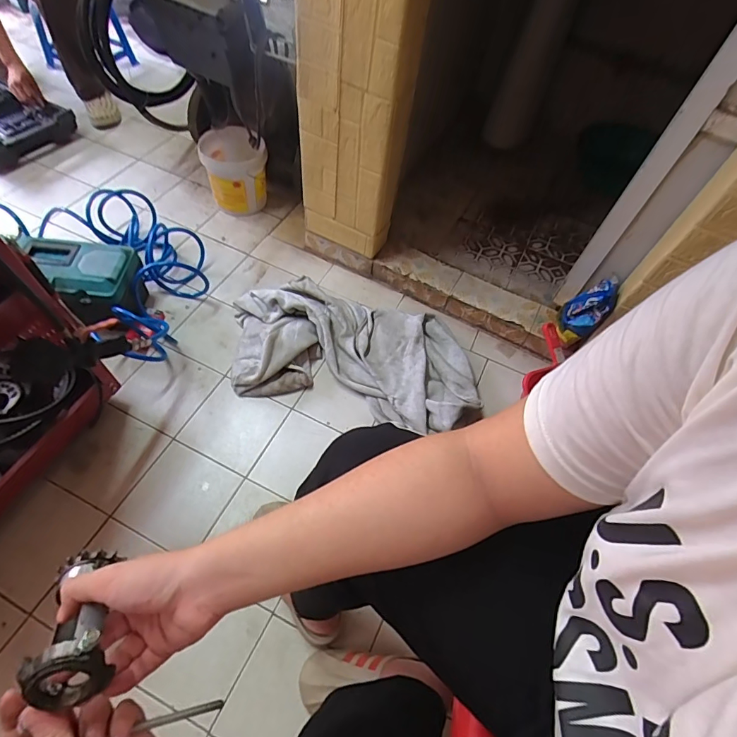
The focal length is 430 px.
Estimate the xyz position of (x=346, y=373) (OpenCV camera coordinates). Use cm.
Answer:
(-5.9, 1.4, 113.9)

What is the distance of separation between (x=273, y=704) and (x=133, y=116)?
2.139m

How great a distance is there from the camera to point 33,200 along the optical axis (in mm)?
1497

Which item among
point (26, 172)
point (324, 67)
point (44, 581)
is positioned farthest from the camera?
point (26, 172)

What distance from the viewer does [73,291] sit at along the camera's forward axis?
1049 millimetres

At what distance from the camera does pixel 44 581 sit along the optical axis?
85.1cm

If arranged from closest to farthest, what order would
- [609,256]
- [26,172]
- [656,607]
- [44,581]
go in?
[656,607], [44,581], [609,256], [26,172]

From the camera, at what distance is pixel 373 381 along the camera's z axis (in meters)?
1.113

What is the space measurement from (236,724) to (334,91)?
127.8cm

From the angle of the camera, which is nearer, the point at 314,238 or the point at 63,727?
the point at 63,727

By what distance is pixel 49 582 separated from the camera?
0.852 m

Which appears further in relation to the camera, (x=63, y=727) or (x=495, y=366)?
(x=495, y=366)

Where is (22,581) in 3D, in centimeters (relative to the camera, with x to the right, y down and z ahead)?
(-68.4, 42.0, 84.9)

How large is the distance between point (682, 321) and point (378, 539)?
0.261 m

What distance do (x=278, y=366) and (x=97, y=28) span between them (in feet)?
3.439

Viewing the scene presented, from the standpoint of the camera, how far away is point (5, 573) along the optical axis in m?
0.856

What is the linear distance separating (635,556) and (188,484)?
938 mm

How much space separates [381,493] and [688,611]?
0.210 metres

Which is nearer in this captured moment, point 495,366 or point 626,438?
point 626,438

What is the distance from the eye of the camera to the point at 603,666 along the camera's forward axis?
10.98 inches

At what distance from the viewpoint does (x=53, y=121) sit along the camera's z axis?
5.176 ft

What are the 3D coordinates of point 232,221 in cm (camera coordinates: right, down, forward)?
(-46.9, -50.8, 148.4)

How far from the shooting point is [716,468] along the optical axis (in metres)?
0.199
